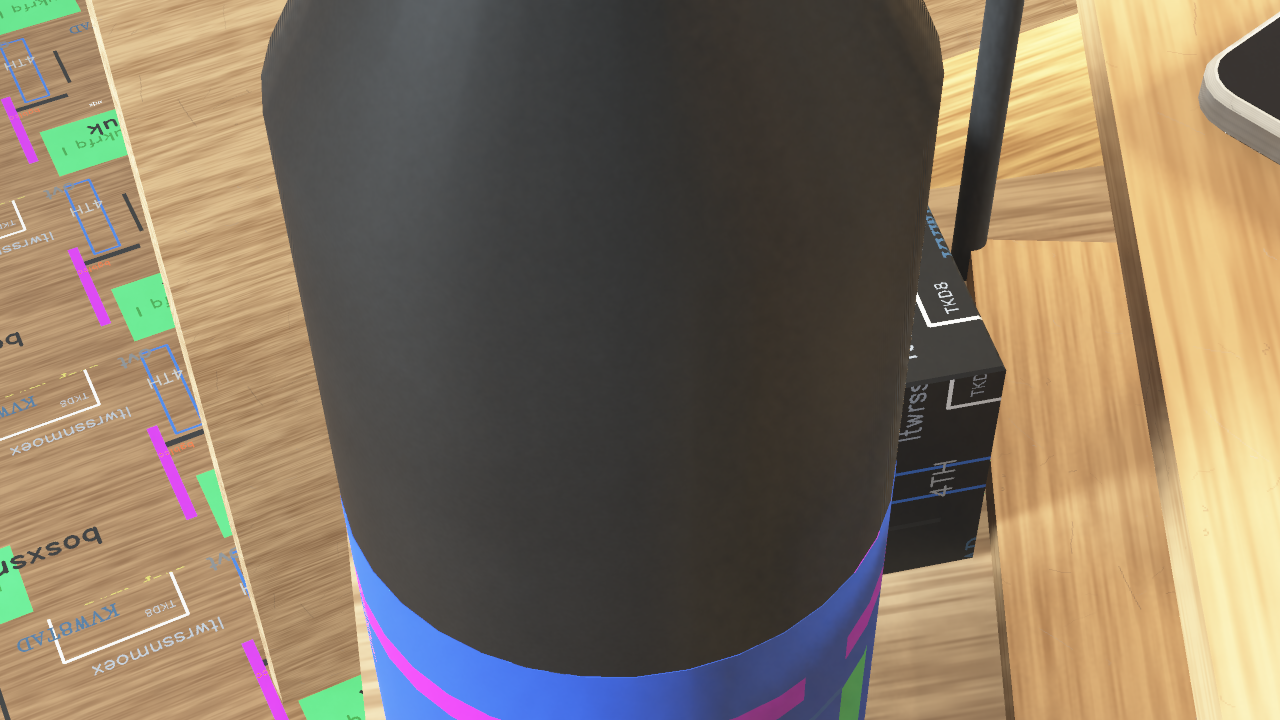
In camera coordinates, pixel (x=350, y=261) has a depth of 23.5 cm.
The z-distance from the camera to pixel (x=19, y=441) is 134.4 cm.
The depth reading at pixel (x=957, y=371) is 43.3 cm.
